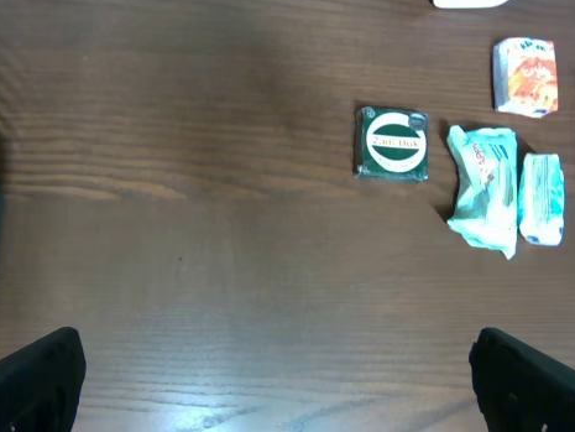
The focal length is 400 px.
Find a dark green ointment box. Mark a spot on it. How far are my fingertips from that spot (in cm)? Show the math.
Where the fingertips would meet: pixel (269, 352), depth ≈ 9.5 cm
Dark green ointment box: pixel (390, 129), depth ≈ 37.0 cm
Ahead = object depth − fingertip depth = 37.0 − 9.5 = 27.5 cm
Right of the fingertips ≈ 10.8 cm
Down from the fingertips ≈ -10.8 cm
Straight-line distance = √(ahead² + right² + down²) = √(27.5² + 10.8² + (-10.8)²) = 31.5 cm
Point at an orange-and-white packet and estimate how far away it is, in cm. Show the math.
Position in the image: (524, 56)
Edges: (525, 38), (525, 115)
Size in the image = 115 − 38 = 77 px
True size ≈ 7.8 cm
Distance = focal length × true size / size in the image = 400 × 7.8 / 77 = 40.5 cm
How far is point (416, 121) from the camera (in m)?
0.373
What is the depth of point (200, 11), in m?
0.397
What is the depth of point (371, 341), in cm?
36.2
